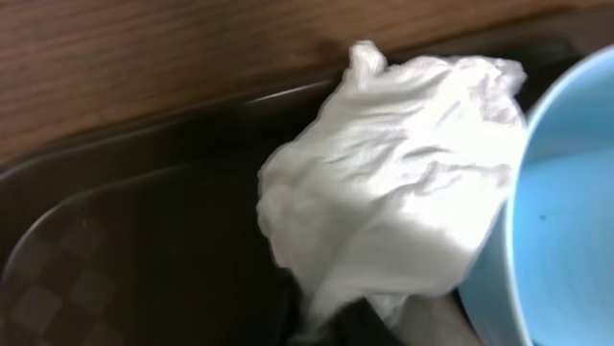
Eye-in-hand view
Depth to the crumpled tissue at column 385, row 192, please.
1: 5.4 inches
2: 1.6 inches
3: 2.9 inches
3
closest to cam between the surface at column 497, row 23 and the surface at column 524, row 202?
1: the surface at column 524, row 202
2: the surface at column 497, row 23
1
What's the camera depth reading for the surface at column 223, row 328?
1: 8.3 inches
2: 2.0 inches
3: 4.1 inches
4: 1.0 inches
3
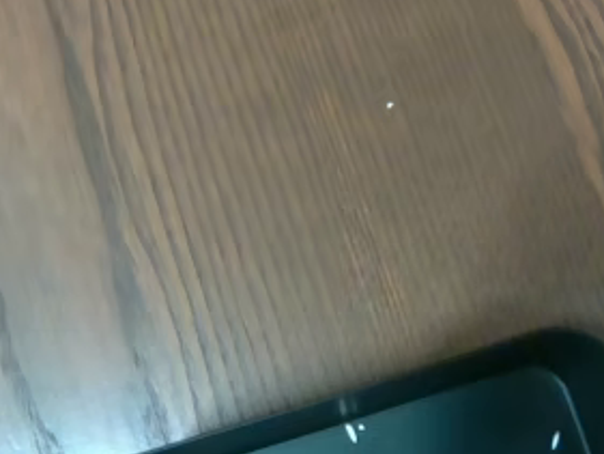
Depth to the surface at column 525, row 291, please.
1: 6.8 inches
2: 10.5 inches
3: 4.3 inches
2
What's the camera depth reading for the surface at column 106, row 270?
1: 43.9 inches
2: 11.1 inches
3: 22.1 inches
2
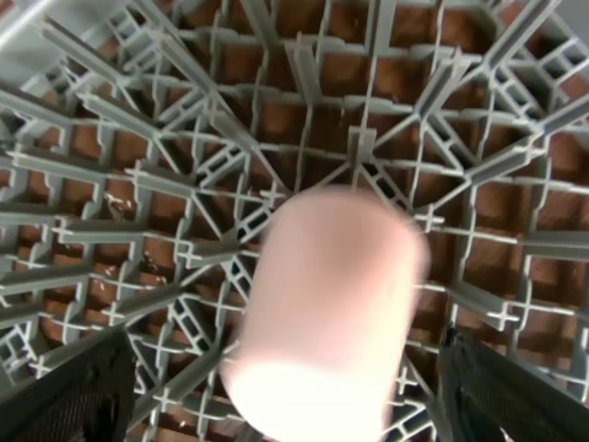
Depth to the surface at column 266, row 209, please.
1: 29.0 inches
2: 47.3 inches
3: 10.9 inches
4: 17.7 inches
3
What's the camera depth reading for the surface at column 291, row 173?
1: 11.2 inches
2: 18.9 inches
1
